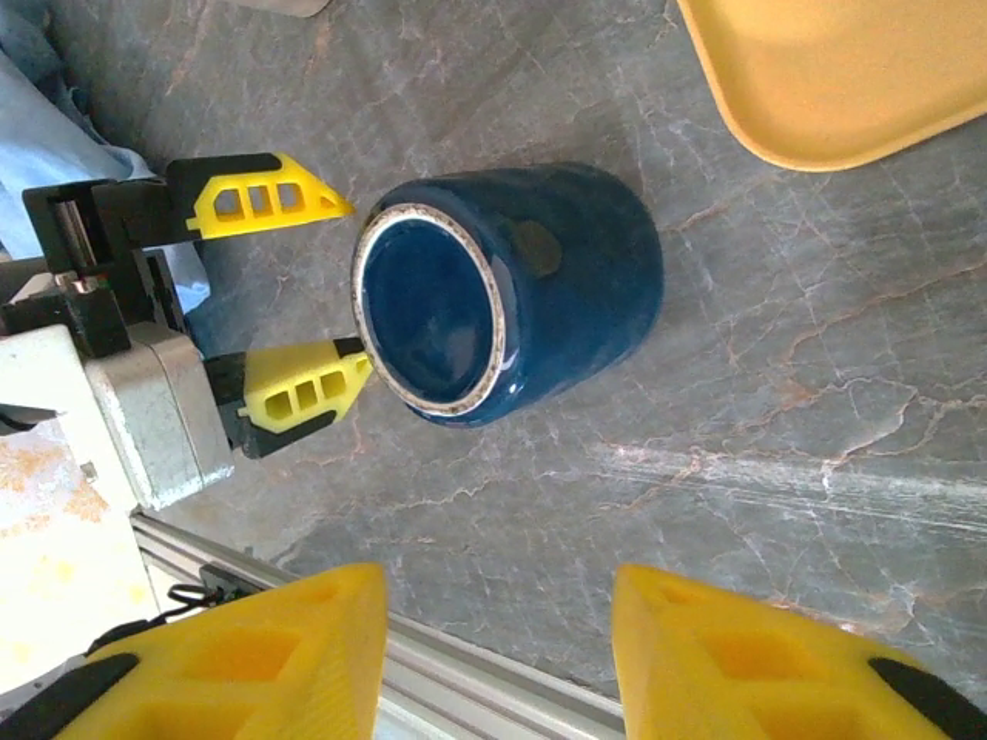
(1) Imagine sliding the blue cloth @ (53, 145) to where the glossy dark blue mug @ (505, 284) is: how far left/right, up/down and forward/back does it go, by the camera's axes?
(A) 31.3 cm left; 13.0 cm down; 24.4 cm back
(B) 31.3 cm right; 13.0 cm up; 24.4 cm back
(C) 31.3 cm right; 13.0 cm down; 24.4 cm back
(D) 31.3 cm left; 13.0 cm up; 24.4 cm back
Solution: C
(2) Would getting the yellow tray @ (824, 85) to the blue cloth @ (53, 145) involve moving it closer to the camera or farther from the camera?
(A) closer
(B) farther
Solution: B
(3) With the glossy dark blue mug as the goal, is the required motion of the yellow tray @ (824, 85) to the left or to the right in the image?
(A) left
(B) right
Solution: A
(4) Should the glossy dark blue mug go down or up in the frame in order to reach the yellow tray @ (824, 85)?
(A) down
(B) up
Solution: B
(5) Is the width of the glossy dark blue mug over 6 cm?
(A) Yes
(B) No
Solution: A
